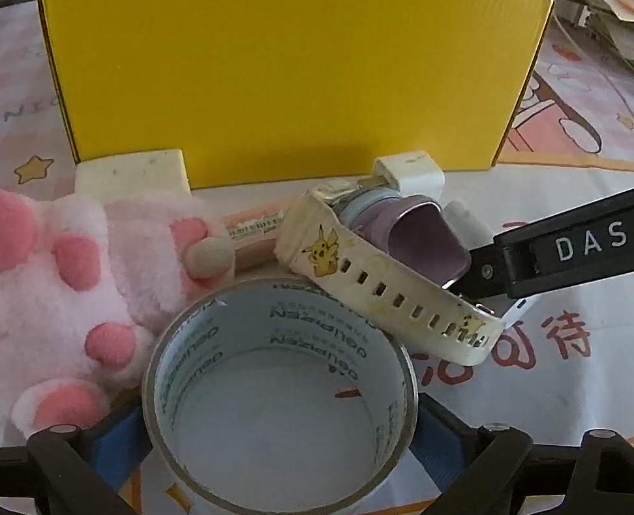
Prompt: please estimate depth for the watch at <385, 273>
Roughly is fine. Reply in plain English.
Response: The depth is 0.15 meters.

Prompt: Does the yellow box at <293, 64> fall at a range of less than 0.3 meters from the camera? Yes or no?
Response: Yes

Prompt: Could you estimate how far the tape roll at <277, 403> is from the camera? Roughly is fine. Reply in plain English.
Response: About 0.18 meters from the camera.

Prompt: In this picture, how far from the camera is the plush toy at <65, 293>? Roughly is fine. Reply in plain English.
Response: Looks like 0.13 meters.

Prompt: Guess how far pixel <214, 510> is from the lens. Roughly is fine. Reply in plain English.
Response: Around 0.11 meters.

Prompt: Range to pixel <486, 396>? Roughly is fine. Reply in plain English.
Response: The camera is 0.19 meters from pixel <486, 396>.

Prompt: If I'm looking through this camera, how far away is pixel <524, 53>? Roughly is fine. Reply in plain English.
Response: Pixel <524, 53> sits about 0.22 meters away.

